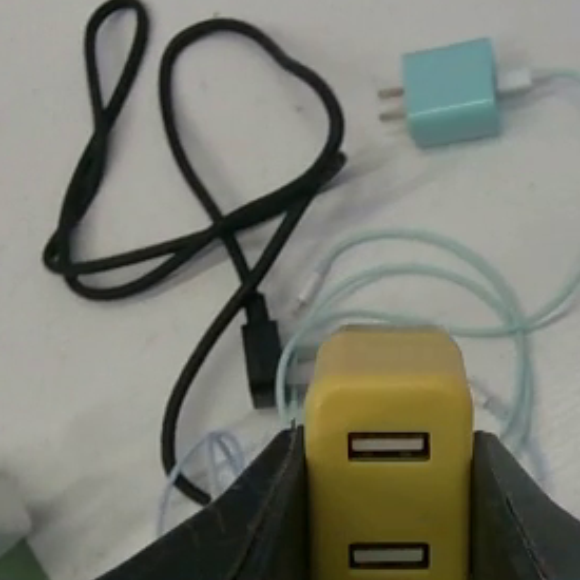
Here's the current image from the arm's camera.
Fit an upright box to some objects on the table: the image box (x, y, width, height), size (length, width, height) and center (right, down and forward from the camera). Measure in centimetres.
teal usb charger: [380, 38, 151, 110], [6.5, 4.0, 2.8], [7.9, -8.9, 39.1] cm

